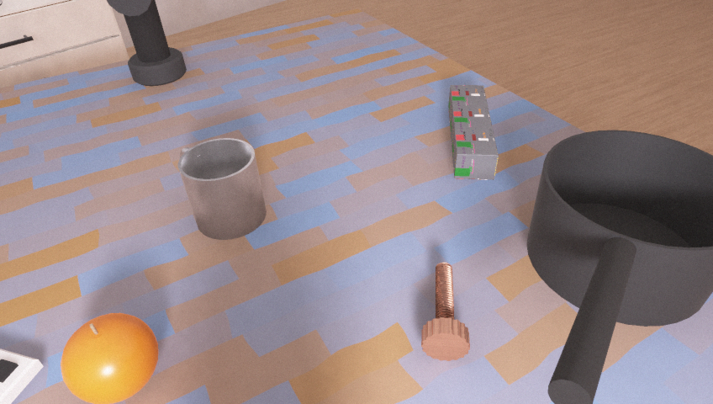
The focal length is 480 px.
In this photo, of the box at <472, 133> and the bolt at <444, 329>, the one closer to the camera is the bolt.
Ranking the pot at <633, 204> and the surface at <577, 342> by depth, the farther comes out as the pot at <633, 204>.
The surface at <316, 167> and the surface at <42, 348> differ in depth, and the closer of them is the surface at <42, 348>.
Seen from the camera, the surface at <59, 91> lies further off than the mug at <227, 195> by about 13.1 inches.
